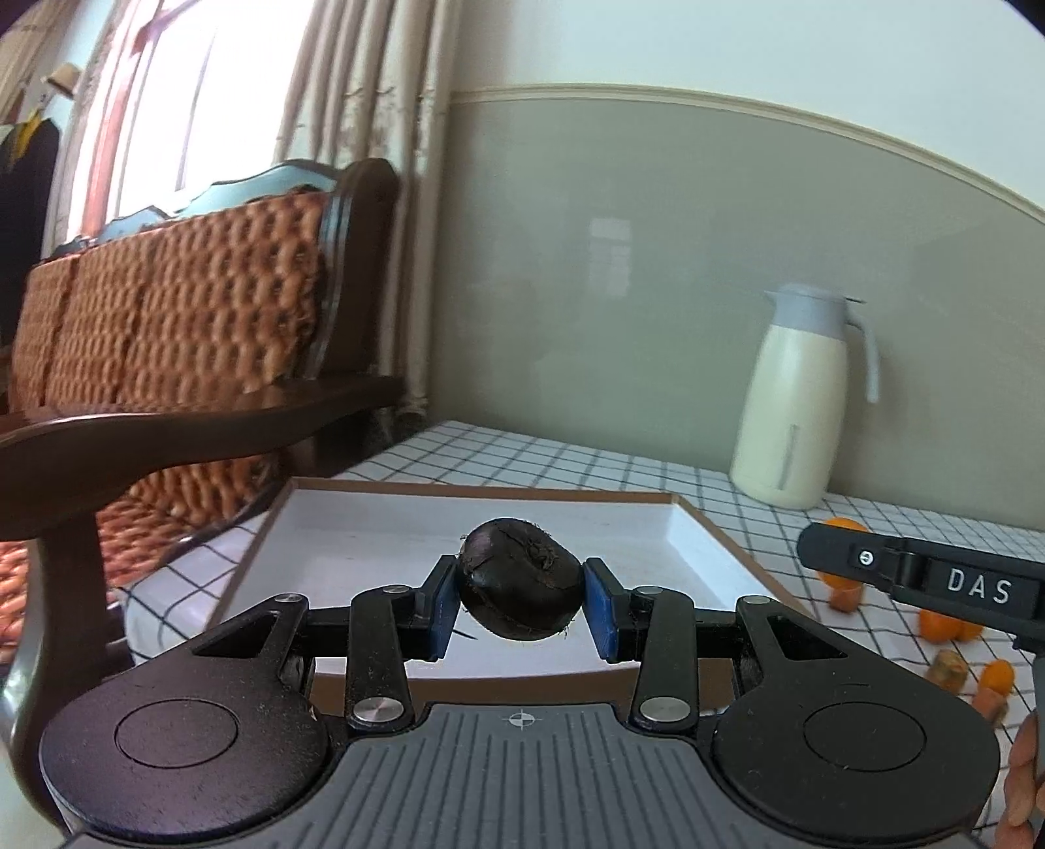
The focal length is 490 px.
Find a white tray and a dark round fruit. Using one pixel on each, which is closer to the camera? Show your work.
White tray: at (332, 541), depth ≈ 35.5 cm
Dark round fruit: at (516, 578), depth ≈ 12.6 cm
Comparison: 12.6 < 35.5
Answer: dark round fruit
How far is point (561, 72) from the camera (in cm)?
61.1
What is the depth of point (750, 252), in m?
0.593
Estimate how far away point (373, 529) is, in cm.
37.3
